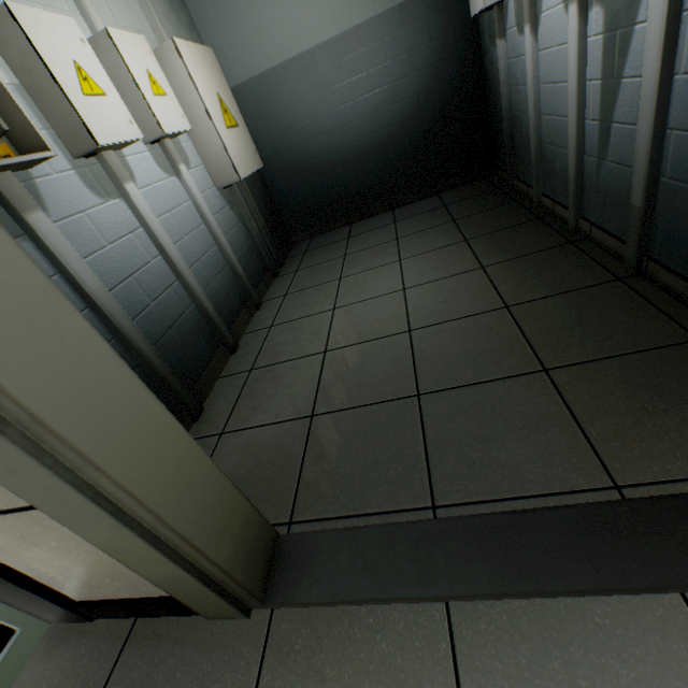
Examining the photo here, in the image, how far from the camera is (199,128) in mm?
2535

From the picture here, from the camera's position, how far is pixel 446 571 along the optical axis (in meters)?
0.90

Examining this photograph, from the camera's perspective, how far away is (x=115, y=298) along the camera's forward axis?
164cm

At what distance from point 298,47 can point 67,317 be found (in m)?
3.65

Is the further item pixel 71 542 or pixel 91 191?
pixel 91 191

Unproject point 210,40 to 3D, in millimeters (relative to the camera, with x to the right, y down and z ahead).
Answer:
(-1234, -2800, 3172)

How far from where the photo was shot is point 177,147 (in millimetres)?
2410

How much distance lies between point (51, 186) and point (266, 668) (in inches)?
76.0

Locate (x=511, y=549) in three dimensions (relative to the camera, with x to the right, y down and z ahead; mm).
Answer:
(433, 534, 892)

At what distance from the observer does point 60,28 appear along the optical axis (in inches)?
59.3

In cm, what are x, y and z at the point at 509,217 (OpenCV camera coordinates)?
(126, -96, 262)

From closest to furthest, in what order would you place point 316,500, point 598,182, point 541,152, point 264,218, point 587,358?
point 316,500 < point 587,358 < point 598,182 < point 541,152 < point 264,218

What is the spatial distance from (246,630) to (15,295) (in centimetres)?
102

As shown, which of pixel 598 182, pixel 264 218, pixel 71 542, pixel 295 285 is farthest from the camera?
pixel 264 218

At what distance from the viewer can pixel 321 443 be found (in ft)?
4.76

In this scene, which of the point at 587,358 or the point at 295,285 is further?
the point at 295,285

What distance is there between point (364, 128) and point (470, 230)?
5.59ft

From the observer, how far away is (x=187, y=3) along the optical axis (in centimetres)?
304

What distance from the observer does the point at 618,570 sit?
2.59ft

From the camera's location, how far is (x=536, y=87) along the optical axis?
7.07ft

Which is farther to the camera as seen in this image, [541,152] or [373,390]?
[541,152]

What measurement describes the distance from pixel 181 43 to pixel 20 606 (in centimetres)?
313

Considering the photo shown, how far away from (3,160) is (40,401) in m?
1.13
